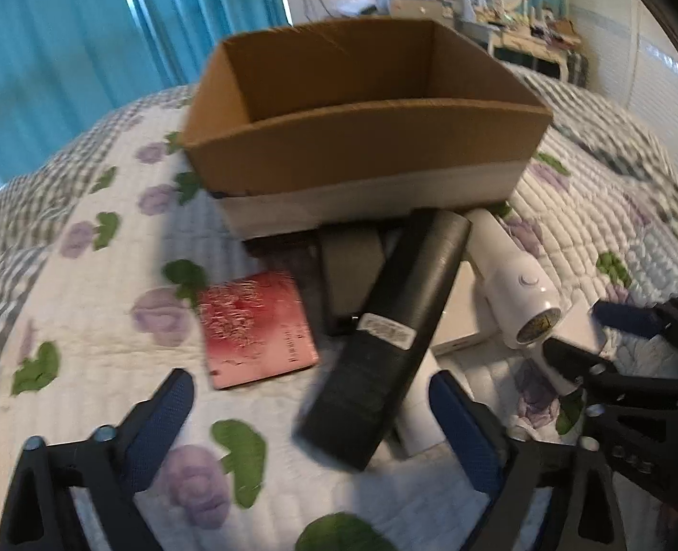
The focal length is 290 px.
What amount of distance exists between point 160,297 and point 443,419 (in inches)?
7.05

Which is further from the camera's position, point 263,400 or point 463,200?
point 463,200

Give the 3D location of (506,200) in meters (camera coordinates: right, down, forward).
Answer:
(0.131, -0.059, 0.197)

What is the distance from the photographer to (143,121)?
11.87 inches

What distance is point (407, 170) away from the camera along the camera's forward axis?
0.493ft

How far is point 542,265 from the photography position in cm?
18.4

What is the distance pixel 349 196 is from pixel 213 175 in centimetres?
7.3

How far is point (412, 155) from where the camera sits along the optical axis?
14.1 cm

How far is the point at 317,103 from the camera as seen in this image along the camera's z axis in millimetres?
277

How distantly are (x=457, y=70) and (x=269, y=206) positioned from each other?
0.231m

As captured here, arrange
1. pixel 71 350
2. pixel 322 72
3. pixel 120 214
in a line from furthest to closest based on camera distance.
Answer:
pixel 322 72 > pixel 120 214 > pixel 71 350

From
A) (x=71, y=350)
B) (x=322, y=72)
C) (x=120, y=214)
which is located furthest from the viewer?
(x=322, y=72)

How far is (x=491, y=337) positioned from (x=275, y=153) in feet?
0.534

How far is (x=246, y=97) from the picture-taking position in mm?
248

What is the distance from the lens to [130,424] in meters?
0.061

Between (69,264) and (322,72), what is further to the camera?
(322,72)

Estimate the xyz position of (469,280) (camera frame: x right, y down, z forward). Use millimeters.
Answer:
(85, 3, 178)

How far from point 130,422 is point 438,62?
0.365 metres

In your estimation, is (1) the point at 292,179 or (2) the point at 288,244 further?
(2) the point at 288,244

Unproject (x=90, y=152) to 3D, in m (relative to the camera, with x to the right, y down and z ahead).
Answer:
(-0.320, -0.170, 0.259)

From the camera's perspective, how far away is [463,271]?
7.16 inches

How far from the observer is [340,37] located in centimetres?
21.5

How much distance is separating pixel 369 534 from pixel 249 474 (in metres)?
0.066
